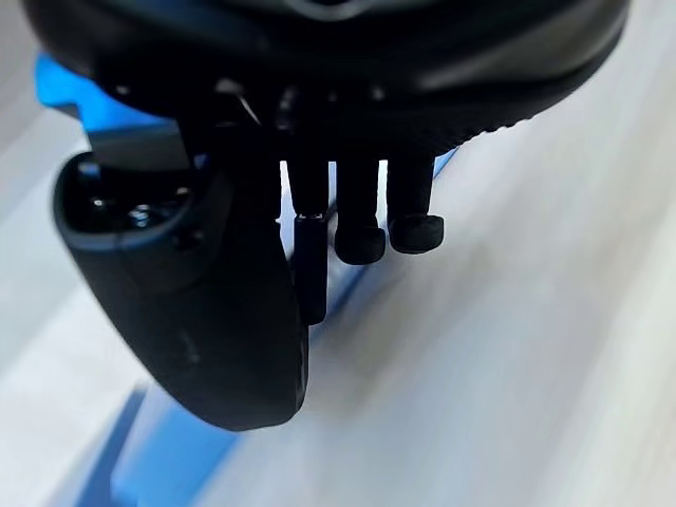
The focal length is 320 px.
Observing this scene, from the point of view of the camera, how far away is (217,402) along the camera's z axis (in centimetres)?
6.7

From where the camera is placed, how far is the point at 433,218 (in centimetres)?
12.4

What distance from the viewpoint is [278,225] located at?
0.065 meters

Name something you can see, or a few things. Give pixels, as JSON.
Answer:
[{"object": "blue folder", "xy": [160, 457]}]

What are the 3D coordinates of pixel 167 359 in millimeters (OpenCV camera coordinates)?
(-31, 18, 56)

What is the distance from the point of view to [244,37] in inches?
1.57

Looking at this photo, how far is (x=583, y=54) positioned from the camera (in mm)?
47

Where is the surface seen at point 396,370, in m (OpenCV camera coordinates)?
(0.023, 0.050, 0.140)

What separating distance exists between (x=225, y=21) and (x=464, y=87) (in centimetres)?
3.4

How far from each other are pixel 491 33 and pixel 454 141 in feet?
0.094

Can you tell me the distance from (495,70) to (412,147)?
0.086 ft

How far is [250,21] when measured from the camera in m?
0.039

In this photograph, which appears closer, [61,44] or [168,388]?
[61,44]

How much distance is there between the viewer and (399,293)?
0.497ft

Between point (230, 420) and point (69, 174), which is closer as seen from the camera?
point (69, 174)

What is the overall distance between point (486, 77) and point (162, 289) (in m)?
0.058

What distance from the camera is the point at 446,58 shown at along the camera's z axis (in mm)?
44
